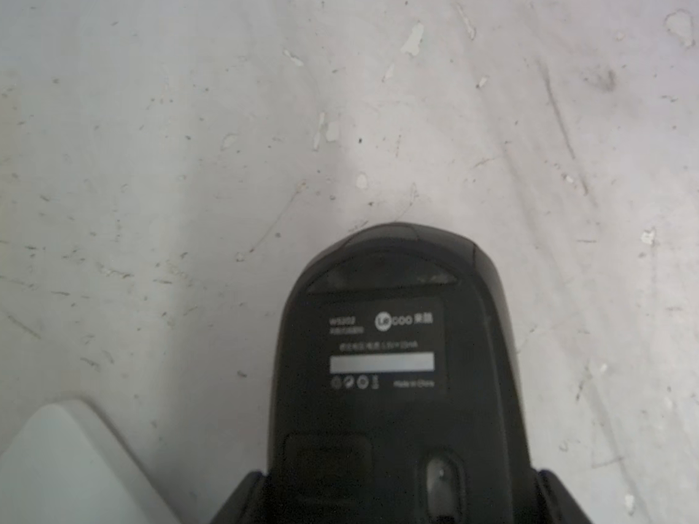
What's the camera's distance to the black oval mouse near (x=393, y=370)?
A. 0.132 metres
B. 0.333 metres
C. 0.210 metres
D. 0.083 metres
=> D.
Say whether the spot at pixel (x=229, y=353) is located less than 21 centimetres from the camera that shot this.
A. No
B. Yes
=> B.
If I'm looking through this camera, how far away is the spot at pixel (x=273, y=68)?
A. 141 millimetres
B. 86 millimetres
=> A.
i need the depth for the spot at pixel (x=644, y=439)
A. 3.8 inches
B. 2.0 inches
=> A.
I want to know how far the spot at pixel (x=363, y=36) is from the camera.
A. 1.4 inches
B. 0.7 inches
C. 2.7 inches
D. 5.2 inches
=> D.
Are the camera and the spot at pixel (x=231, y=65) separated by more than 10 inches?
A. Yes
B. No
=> B.
